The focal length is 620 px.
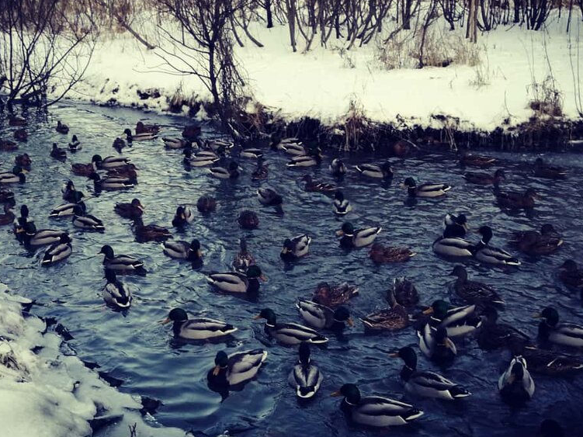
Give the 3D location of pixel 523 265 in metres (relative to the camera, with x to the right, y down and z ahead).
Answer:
(4.09, 0.84, 11.44)

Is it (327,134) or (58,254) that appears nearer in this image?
(58,254)

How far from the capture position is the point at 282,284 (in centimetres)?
1071

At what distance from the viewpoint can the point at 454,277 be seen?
1103 centimetres

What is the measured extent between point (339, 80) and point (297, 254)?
9.96 meters

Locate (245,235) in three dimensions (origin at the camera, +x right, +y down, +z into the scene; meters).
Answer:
(-0.95, 0.35, 12.61)

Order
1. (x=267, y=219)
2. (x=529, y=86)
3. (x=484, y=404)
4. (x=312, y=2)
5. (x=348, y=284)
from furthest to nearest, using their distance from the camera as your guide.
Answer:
1. (x=312, y=2)
2. (x=529, y=86)
3. (x=267, y=219)
4. (x=348, y=284)
5. (x=484, y=404)

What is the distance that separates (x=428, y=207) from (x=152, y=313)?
6989 millimetres

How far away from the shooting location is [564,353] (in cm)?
876

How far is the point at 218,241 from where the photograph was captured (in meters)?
12.3

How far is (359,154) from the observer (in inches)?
687

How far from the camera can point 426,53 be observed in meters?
21.1

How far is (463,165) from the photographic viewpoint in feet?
53.1

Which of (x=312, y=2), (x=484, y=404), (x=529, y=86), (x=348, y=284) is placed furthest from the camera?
(x=312, y=2)

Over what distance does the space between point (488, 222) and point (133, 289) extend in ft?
24.5

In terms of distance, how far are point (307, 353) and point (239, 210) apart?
20.4 feet

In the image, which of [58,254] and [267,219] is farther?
[267,219]

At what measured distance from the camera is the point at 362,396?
7.96 metres

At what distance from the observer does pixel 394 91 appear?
61.5ft

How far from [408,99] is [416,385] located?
12.0 metres

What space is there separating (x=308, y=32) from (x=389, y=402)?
20518 millimetres

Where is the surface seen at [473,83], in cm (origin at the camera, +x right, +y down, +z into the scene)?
(527, -394, 1861)

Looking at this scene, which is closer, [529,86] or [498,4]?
[529,86]
